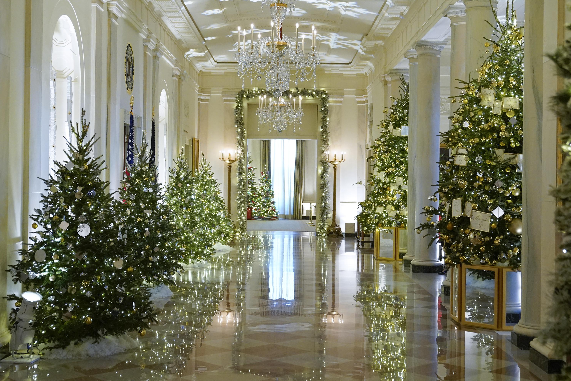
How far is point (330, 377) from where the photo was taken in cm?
440

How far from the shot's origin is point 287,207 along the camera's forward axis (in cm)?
2619

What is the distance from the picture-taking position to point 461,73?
8.21 meters

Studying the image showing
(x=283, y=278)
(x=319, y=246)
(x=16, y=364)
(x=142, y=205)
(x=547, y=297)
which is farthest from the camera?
(x=319, y=246)

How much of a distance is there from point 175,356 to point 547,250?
331cm

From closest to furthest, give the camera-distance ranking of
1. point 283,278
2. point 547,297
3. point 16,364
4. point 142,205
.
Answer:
point 547,297 < point 16,364 < point 142,205 < point 283,278

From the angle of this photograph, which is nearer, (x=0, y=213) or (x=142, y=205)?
(x=0, y=213)

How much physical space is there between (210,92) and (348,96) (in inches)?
167

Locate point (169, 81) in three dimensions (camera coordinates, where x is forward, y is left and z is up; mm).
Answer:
(12906, 2660, 2504)

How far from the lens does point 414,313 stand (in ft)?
22.3

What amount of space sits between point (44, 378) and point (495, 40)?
655 centimetres

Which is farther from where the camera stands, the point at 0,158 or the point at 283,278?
the point at 283,278

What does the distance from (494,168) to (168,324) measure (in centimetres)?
385

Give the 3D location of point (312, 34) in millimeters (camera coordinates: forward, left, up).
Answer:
(10827, -524, 3001)

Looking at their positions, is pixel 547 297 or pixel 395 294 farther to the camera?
pixel 395 294

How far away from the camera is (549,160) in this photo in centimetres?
468

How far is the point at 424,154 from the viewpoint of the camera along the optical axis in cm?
987

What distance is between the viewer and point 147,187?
23.8 feet

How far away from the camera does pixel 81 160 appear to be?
5082 mm

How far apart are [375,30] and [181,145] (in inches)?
209

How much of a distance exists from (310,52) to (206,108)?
673 cm

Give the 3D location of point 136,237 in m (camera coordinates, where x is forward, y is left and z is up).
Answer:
(6.70, 1.77, -0.56)

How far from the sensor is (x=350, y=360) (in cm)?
485
